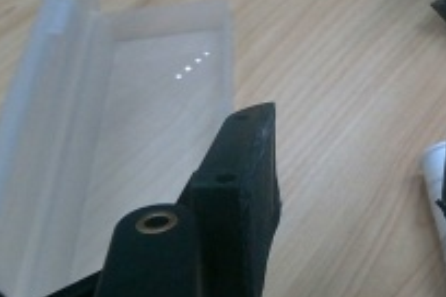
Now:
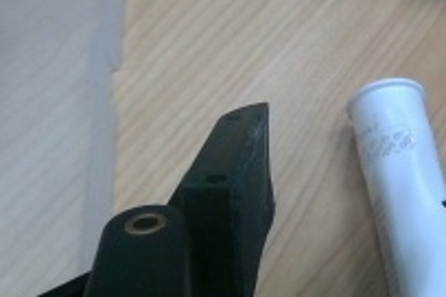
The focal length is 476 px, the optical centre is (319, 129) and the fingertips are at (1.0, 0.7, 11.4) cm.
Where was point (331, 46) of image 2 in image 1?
[402, 107]
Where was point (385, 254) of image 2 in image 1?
out of view
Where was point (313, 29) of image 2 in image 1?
[387, 92]
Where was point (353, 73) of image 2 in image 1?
[420, 130]
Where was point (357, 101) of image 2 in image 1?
[429, 155]
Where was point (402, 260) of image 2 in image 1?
out of view
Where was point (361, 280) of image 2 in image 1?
out of view
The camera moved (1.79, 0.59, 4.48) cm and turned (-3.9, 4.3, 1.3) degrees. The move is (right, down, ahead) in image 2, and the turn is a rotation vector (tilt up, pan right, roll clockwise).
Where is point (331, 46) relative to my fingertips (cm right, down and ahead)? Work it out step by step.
Same point in image 1: (402, 107)
Lens distortion: small
With the camera's turn undone = (402, 107) rotated by (3.9, -4.3, -1.3) degrees = (365, 73)
Parallax in x = 365 − 331 = 34 px
Pixels from centre = 365 − 319 = 46 px
Depth = (focal length × move right − pixels from centre × move ahead) ÷ parallax = (476 × 1.79 − 46 × 4.48) ÷ 34 = (852.04 − 206.08) ÷ 34 = 645.96 ÷ 34 = 19.0 cm
Right of the camera = (x − centre x) × depth ÷ focal length = (331 − 319) × 19.0 ÷ 476 = 0.5 cm
Down from the camera = (y − centre y) × depth ÷ focal length = (46 − 129) × 19.0 ÷ 476 = -3.3 cm
Offset = (right, down, depth) − fingertips = (0.5, -3.3, 19.0) − (1.0, 0.7, 11.4) = (-0.5, -4.0, 7.6) cm
Would closing now pinch that exact spot? no
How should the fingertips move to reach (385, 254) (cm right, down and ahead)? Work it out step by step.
Same point in image 1: out of view, so can't triangulate
Depth ≈ 13.5 cm
Right of the camera = (x − centre x) × depth ÷ focal length = (385 − 319) × 13.5 ÷ 476 = 1.9 cm
Down from the camera = (y − centre y) × depth ÷ focal length = (254 − 129) × 13.5 ÷ 476 = 3.5 cm
Offset = (right, down, depth) − fingertips = (1.9, 3.5, 13.5) − (1.0, 0.7, 11.4) = (0.9, 2.8, 2.1) cm
Would closing now pinch that exact spot? no
